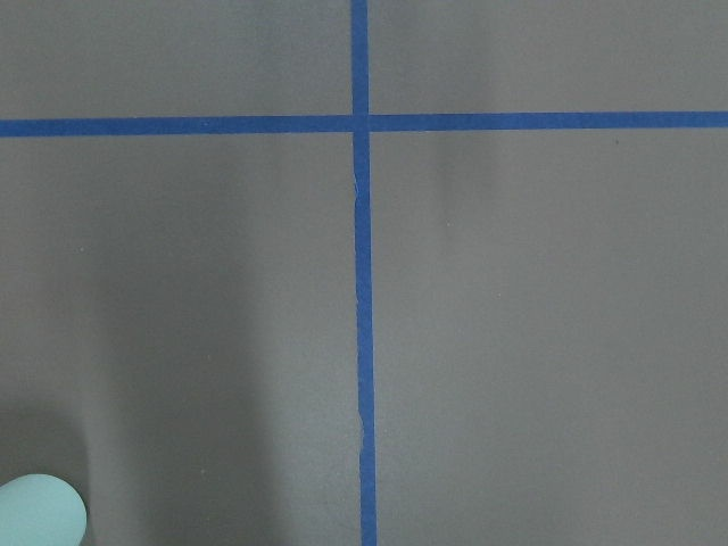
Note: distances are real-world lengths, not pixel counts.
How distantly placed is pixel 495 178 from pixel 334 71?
11.7 centimetres

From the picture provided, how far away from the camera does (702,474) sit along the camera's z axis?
350 millimetres

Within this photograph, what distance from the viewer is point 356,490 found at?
338 mm

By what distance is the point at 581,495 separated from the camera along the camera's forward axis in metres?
0.347

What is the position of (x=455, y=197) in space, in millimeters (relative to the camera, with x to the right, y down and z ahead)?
(57, -46, 325)

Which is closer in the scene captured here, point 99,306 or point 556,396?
point 99,306

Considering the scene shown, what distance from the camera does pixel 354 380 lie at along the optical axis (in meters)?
0.331

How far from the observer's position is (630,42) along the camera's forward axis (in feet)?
1.058

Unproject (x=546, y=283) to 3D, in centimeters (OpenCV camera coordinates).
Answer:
(11.6, 0.8, 33.3)

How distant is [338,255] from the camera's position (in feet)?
1.063

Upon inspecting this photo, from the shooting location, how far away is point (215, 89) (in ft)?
1.021

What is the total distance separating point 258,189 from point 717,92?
29.2 cm

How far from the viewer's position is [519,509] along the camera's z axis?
1.132ft

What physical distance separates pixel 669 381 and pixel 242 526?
0.292 meters

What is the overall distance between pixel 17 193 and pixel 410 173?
23.4 centimetres

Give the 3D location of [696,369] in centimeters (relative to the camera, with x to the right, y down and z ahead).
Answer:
(21.8, 6.4, 34.3)

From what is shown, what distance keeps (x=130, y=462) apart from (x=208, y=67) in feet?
0.810

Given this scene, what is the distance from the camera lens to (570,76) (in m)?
0.322

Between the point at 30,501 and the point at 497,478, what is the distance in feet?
0.907
